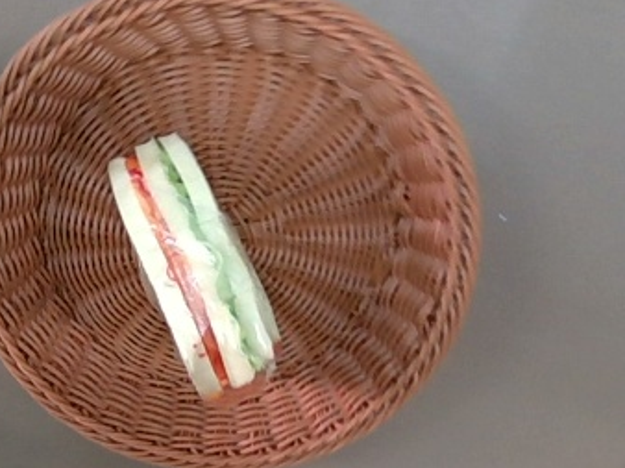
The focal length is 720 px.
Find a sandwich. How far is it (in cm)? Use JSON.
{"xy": [195, 265], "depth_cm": 37.1}
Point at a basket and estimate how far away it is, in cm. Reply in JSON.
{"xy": [359, 115], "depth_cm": 41.8}
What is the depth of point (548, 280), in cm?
46.2
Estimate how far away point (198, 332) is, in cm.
36.0
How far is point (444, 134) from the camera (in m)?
0.376
